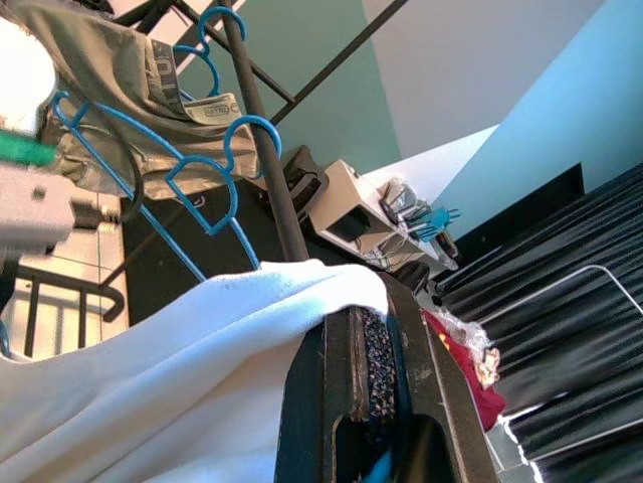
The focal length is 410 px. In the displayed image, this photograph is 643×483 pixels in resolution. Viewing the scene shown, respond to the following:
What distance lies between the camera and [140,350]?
120 millimetres

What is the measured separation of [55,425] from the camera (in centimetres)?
14.5

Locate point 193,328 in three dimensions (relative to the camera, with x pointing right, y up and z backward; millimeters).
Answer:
(-34, -24, -107)

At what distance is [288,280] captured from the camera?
93 millimetres

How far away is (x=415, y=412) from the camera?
0.213 ft

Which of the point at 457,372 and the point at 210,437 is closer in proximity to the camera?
the point at 457,372

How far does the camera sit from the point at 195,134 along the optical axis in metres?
0.558

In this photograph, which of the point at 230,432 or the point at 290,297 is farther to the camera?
the point at 230,432

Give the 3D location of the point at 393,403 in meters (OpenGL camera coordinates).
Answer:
(0.012, -0.028, -0.068)

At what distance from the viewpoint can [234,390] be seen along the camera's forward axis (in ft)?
0.332

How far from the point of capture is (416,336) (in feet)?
0.264

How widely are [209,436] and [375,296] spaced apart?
0.062 metres

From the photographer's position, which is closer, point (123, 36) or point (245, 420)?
point (245, 420)

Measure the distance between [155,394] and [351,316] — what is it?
0.058m

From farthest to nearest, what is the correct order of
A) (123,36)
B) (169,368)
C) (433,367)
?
(123,36), (169,368), (433,367)

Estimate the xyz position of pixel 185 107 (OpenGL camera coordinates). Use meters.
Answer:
(-0.185, 0.178, -0.550)

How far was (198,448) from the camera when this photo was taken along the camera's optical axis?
4.30 inches

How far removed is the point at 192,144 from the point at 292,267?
521 mm

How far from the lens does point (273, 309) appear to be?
0.084 meters

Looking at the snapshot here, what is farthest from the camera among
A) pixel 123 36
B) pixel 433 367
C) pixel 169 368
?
pixel 123 36

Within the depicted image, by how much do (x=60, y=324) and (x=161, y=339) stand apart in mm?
1121

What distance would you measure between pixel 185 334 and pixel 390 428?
0.064 m

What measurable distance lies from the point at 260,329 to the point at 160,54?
0.537 m
